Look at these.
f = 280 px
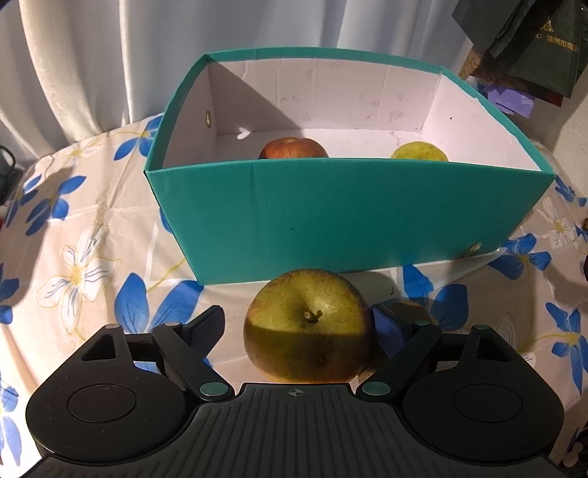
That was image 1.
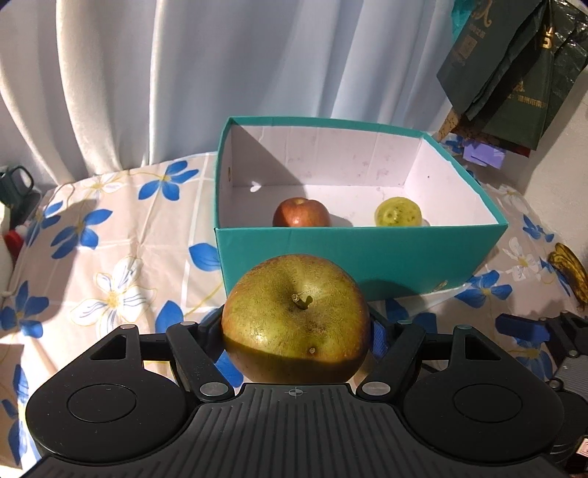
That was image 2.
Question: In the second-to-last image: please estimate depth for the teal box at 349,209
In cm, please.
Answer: 14.4 centimeters

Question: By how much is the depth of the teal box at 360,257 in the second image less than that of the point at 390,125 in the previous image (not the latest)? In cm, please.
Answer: 11.3 centimeters

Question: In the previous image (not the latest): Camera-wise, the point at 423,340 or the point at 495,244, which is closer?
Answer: the point at 423,340

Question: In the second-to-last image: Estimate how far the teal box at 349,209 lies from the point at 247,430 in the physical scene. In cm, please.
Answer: 11.9 centimeters

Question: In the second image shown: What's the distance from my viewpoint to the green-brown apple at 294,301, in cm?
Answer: 11.0 centimeters

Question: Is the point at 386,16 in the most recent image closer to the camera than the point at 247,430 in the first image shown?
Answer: no

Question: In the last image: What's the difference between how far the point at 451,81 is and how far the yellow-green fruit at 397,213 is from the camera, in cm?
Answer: 8.6 centimeters

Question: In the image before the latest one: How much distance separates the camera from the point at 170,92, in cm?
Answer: 33.9 centimeters

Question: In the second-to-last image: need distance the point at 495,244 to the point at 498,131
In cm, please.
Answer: 11.2 centimeters

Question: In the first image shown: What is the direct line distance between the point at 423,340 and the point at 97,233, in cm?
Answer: 27.5 centimeters

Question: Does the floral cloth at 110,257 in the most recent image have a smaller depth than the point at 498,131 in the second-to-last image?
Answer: no

